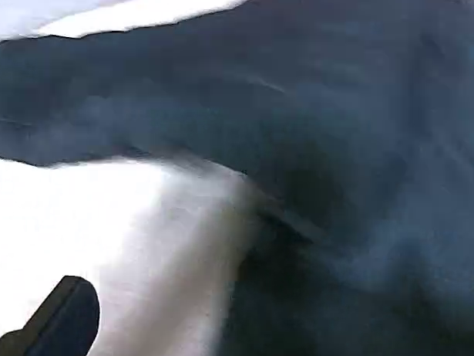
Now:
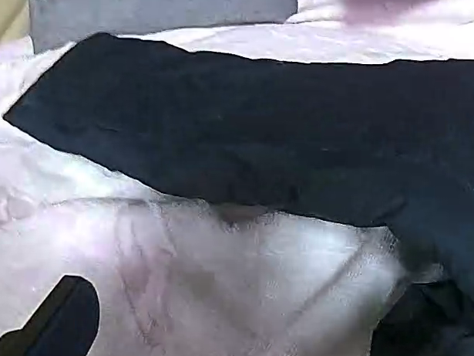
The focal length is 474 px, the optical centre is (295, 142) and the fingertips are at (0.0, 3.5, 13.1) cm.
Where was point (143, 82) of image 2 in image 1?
[38, 76]
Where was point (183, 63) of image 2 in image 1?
[70, 50]
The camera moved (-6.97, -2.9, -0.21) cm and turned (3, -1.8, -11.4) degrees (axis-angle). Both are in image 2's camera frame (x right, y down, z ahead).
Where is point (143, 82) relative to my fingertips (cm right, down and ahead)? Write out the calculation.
Same point in image 1: (38, 76)
Lens distortion: too large to triangulate
Depth ≈ 30.8 cm
Right of the camera ≈ -10.3 cm
Down from the camera ≈ -4.1 cm
From the fingertips = (right, down, depth) - fingertips = (-10.3, -4.1, 30.8) - (0.0, 3.5, 13.1) = (-10.3, -7.6, 17.7) cm
Between the fingers? no
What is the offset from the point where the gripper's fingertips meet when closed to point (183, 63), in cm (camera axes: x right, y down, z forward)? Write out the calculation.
Same point in image 1: (70, 50)
Lens distortion: too large to triangulate
Depth ≈ 31.9 cm
Right of the camera ≈ -7.7 cm
Down from the camera ≈ -5.4 cm
From the fingertips = (right, down, depth) - fingertips = (-7.7, -5.4, 31.9) - (0.0, 3.5, 13.1) = (-7.7, -8.9, 18.8) cm
Between the fingers? no
